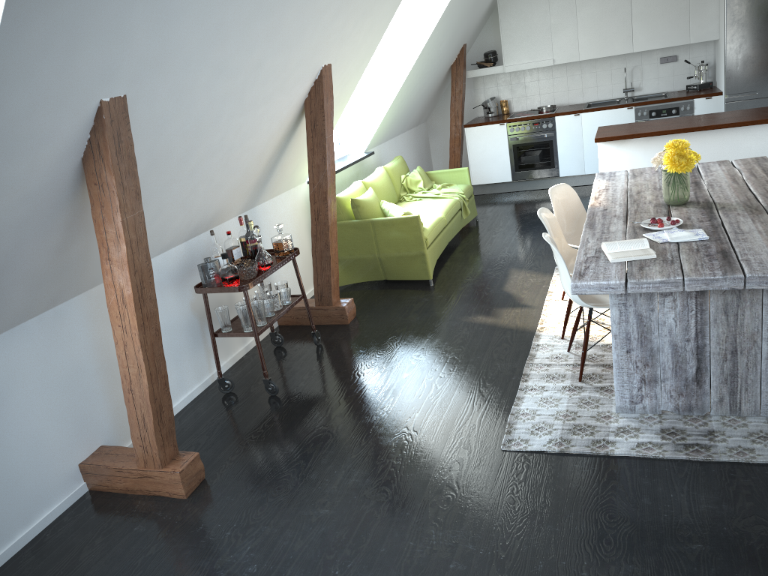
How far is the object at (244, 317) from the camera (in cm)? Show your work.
Edges: (239, 302), (249, 332)
Physical size ≈ 19.7 cm
Size in the image = √((249 - 239)² + (332 - 302)²) = 32 px
Focal length ≈ 670 px
Distance from the camera = focal length · physical size / size in the image = 670 · 19.7 / 32 = 412.5 cm
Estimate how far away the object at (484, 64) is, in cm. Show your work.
Edges: (471, 64), (495, 64)
Physical size ≈ 31.6 cm
Size in the image = 495 - 471 = 24 px
Distance from the camera = focal length · physical size / size in the image = 670 · 31.6 / 24 = 882.2 cm
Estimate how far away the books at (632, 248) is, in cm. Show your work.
Edges: (605, 254), (653, 250)
Physical size ≈ 23.0 cm
Size in the image = √((653 - 605)² + (254 - 250)²) = 48 px
Distance from the camera = focal length · physical size / size in the image = 670 · 23.0 / 48 = 321.0 cm
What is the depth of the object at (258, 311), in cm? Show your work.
Edges: (256, 299), (261, 326)
Physical size ≈ 17.3 cm
Size in the image = √((261 - 256)² + (326 - 299)²) = 27 px
Distance from the camera = focal length · physical size / size in the image = 670 · 17.3 / 27 = 429.3 cm
